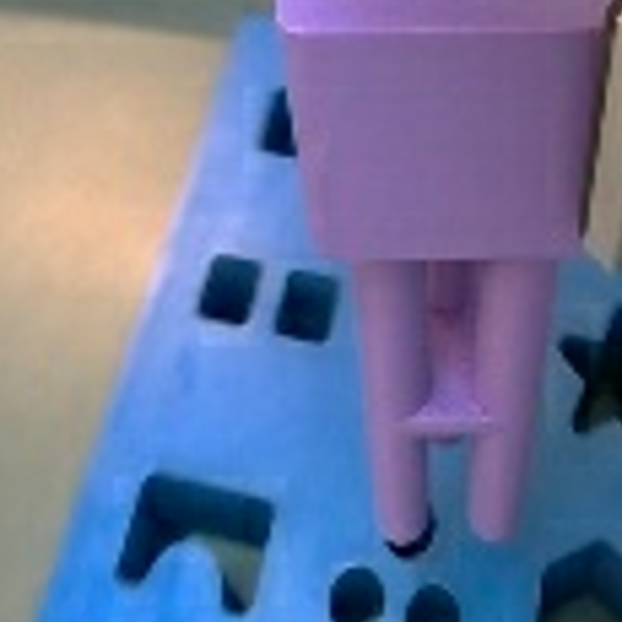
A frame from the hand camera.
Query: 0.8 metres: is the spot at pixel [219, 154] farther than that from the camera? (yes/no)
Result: no
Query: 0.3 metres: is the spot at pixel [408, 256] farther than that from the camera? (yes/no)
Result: no
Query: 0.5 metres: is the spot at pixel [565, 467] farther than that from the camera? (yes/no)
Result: no
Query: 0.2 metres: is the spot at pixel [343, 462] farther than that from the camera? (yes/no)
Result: yes
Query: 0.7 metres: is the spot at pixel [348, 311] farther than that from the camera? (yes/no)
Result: no
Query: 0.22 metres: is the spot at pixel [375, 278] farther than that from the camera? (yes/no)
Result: no
